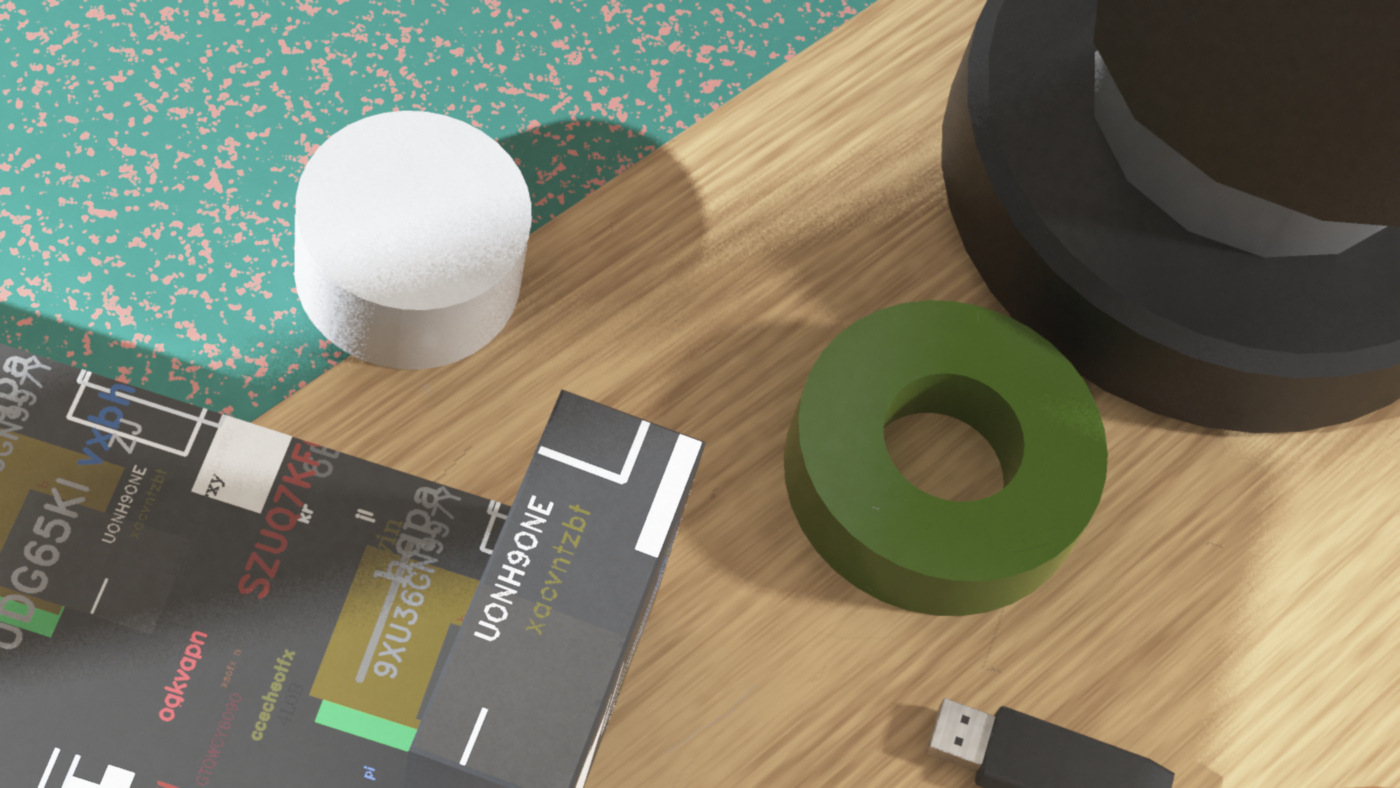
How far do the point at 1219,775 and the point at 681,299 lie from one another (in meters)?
0.162

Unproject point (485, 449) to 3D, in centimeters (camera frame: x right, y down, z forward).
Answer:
(-4.8, 1.2, 57.9)

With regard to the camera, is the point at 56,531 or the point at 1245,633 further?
the point at 1245,633

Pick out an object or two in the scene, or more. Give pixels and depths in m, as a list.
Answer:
- plug (1035,752): 0.555 m

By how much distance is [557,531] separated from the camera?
0.485 meters

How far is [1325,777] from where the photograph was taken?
570mm

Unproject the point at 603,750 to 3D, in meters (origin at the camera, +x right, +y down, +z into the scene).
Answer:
(-0.020, 0.075, 0.549)

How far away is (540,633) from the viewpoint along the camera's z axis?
474 mm

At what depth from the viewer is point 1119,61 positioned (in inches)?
20.64

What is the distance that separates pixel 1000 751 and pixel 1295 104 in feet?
0.489

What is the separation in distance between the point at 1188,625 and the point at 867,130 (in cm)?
14.5

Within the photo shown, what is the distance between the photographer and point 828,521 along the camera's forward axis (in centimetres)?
56.5

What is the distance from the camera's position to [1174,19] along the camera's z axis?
50.9 cm

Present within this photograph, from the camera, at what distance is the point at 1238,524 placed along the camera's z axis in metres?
0.598

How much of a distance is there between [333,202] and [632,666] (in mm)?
121

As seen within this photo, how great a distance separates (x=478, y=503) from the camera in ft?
1.796

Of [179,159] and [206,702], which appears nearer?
[206,702]
